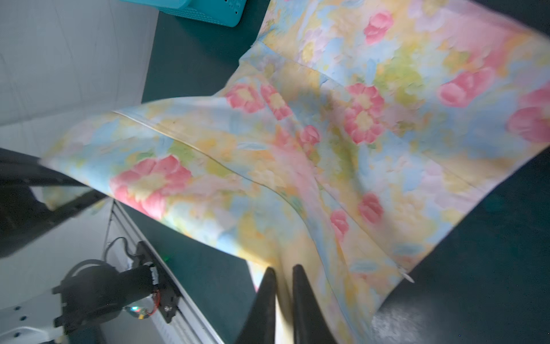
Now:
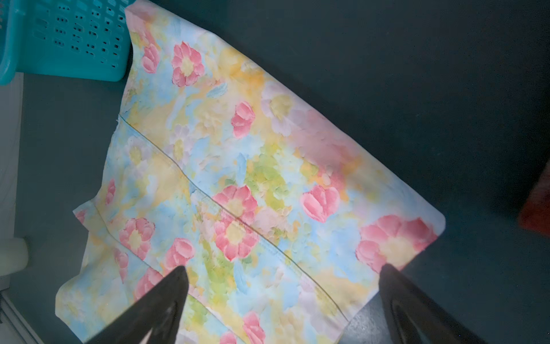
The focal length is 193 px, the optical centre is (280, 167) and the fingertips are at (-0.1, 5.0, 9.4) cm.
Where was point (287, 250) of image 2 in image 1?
[413, 141]
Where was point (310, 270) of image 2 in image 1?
[438, 156]
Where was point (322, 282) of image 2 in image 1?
[452, 165]
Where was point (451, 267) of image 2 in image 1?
out of view
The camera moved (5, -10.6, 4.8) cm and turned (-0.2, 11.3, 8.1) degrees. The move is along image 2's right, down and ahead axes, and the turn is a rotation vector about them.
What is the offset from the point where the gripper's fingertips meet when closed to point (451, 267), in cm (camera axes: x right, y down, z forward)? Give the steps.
Same point in image 1: out of view, so can't triangulate
Estimated depth ≈ 14.1 cm
Right of the camera ≈ 12.5 cm
Down from the camera ≈ 6.9 cm
Offset = (right, down, depth) − fingertips = (12.5, 6.9, 14.1) − (-0.1, 5.0, 9.4) = (12.6, 1.9, 4.7) cm
Would the fingertips close on that exact spot? no
